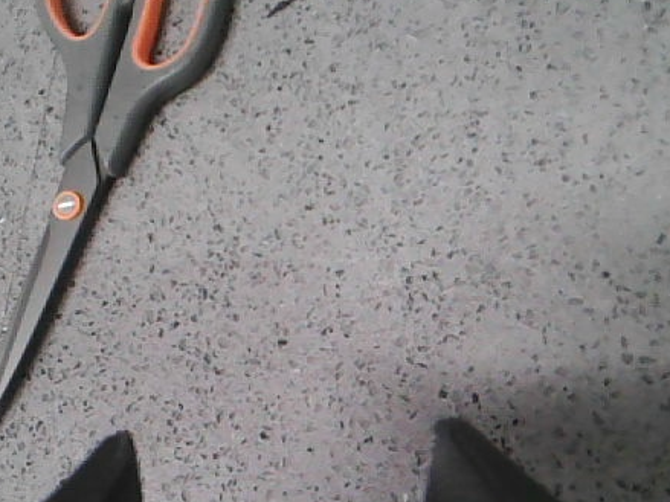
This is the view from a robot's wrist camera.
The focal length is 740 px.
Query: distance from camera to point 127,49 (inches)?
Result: 10.6 in.
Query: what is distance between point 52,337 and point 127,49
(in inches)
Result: 4.2 in.
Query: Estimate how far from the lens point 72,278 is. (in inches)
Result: 10.2 in.
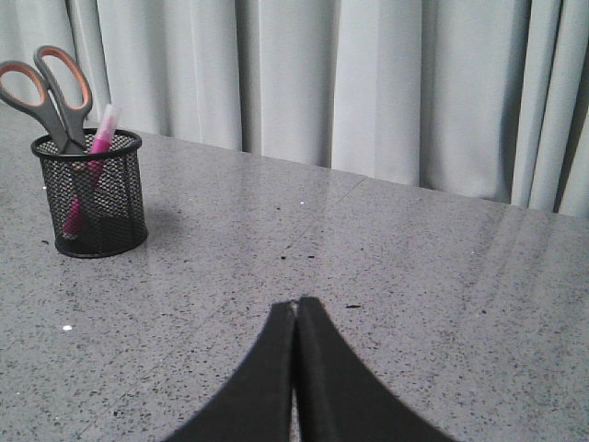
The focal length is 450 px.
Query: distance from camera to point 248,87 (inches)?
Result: 27.9 in.
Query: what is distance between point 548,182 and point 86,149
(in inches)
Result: 20.8 in.
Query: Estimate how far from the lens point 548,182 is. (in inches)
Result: 22.1 in.
